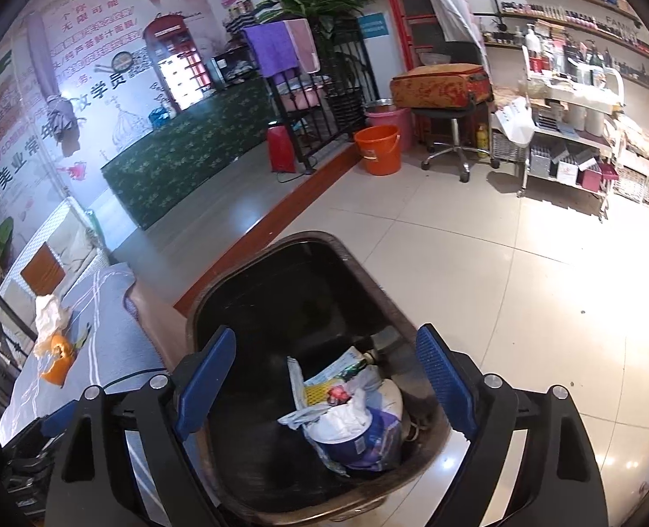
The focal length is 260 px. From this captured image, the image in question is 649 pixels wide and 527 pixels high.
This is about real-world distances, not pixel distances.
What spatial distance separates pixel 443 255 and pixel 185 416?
1065 millimetres

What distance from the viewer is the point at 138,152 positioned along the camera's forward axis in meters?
1.715

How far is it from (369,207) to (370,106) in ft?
2.984

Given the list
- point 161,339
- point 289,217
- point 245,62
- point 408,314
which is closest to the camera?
point 161,339

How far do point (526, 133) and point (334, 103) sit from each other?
1.320 meters

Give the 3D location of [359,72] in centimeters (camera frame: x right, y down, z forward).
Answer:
(28.4, -156.8, 173.9)

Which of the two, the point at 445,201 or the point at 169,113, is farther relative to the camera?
the point at 169,113

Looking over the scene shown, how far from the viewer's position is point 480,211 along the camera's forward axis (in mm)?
1083

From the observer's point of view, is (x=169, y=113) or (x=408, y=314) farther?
(x=169, y=113)

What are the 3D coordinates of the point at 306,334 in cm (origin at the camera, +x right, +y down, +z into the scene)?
(-3.0, 11.6, 42.3)

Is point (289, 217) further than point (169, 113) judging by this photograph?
No

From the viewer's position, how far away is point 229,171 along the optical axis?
2.218m

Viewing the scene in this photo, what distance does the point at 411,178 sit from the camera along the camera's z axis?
144.7cm

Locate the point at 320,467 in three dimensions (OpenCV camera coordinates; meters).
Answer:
(-0.008, 0.325, 0.328)

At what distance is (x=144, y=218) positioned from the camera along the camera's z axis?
6.398 feet

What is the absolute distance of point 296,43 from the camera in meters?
1.121

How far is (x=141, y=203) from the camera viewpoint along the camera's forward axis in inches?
74.30

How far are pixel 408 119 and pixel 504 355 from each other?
1.589m

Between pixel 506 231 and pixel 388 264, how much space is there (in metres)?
0.566

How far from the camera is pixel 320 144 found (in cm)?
157.7

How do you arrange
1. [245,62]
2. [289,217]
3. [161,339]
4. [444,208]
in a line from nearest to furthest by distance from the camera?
[161,339] < [444,208] < [289,217] < [245,62]

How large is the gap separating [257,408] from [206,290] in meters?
0.171

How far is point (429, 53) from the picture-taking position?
109.9cm
